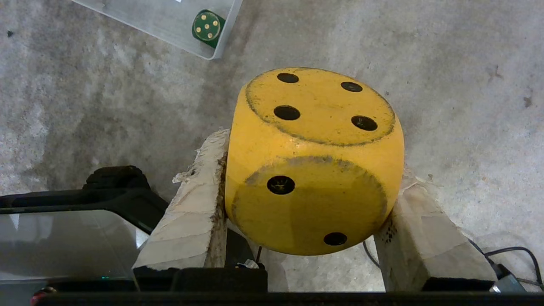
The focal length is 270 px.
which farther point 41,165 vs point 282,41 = point 41,165
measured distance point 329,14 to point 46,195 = 53.3 centimeters
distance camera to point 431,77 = 50.9 centimeters
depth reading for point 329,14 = 49.8 centimeters
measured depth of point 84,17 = 52.3 centimeters
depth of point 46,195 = 36.5 centimeters
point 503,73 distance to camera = 50.4 centimeters
